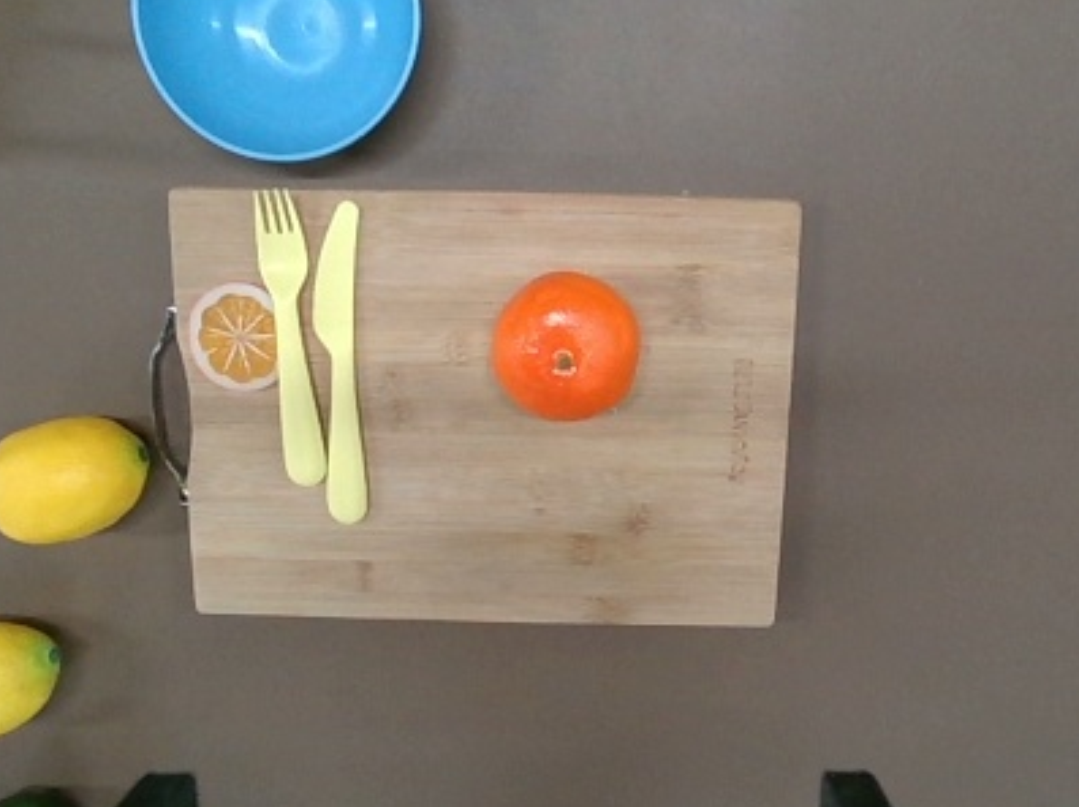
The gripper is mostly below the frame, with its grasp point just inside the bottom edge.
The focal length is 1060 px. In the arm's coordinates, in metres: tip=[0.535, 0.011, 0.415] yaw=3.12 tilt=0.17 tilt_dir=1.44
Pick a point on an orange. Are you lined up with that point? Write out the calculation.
Orange: pixel (566, 343)
Spot straight below the gripper: (570, 343)
Offset right in the image ≈ -0.001 m
Offset up in the image ≈ 0.000 m
Image right, in the arm's axes = (cos(yaw), sin(yaw)) = (cos(3.12), sin(3.12)) = (-1.000, 0.022)
Image up, in the arm's axes = (-sin(yaw), cos(yaw)) = (-0.022, -1.000)
Move = offset right * image right + offset up * image up = -0.001 * (-1.000, 0.022) + 0.000 * (-0.022, -1.000) = (0.001, 0.000) m
Target = tip + move = (0.535, 0.011) + (0.001, 0.000) = (0.536, 0.011) m
Length of the move = sqrt(0.001^2 + 0.000^2) = 0.001 m
Lined up (within 0.02 m)? 0.001 < 0.02, so yes
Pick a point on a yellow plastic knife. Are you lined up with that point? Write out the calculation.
Yellow plastic knife: pixel (332, 302)
Spot straight below the gripper: (570, 343)
Offset right in the image ≈ -0.125 m
Offset up in the image ≈ 0.013 m
Image right, in the arm's axes = (cos(yaw), sin(yaw)) = (cos(3.12), sin(3.12)) = (-1.000, 0.022)
Image up, in the arm's axes = (-sin(yaw), cos(yaw)) = (-0.022, -1.000)
Move = offset right * image right + offset up * image up = -0.125 * (-1.000, 0.022) + 0.013 * (-0.022, -1.000) = (0.125, -0.016) m
Target = tip + move = (0.535, 0.011) + (0.125, -0.016) = (0.660, -0.005) m
Length of the move = sqrt(0.125^2 + (-0.016)^2) = 0.126 m
Lined up (within 0.02 m)? 0.126 >= 0.02, so no
